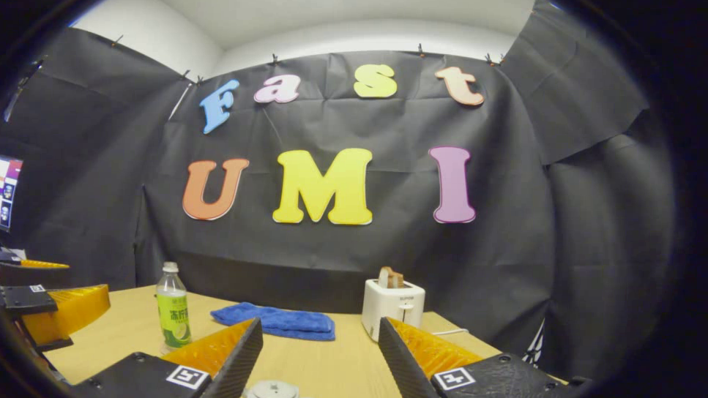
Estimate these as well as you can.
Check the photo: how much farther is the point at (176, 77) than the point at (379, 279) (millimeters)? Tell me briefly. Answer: Close to 279 mm.
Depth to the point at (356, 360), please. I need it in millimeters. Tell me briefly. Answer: I'd estimate 394 mm.
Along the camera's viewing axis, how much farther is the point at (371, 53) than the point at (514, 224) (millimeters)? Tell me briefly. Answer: The point at (371, 53) sits 329 mm further back.
